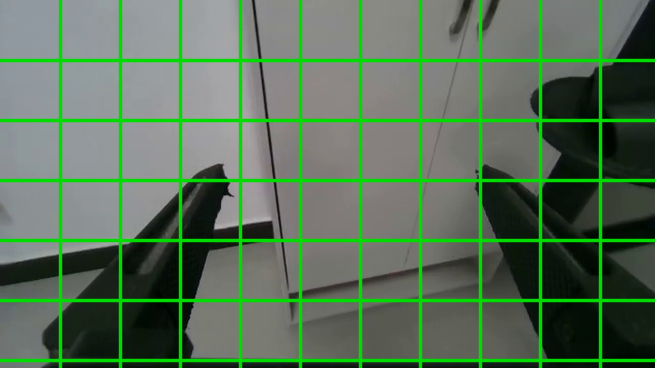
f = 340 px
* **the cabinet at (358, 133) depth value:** 15.0 inches
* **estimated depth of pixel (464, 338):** 25.4 inches
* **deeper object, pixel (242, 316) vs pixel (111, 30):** pixel (242, 316)
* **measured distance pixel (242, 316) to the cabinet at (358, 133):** 18.4 inches
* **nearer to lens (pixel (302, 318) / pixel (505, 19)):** pixel (505, 19)
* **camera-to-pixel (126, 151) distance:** 21.9 inches
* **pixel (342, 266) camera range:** 21.0 inches
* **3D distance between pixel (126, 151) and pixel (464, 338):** 27.5 inches
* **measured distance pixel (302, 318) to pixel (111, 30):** 21.8 inches
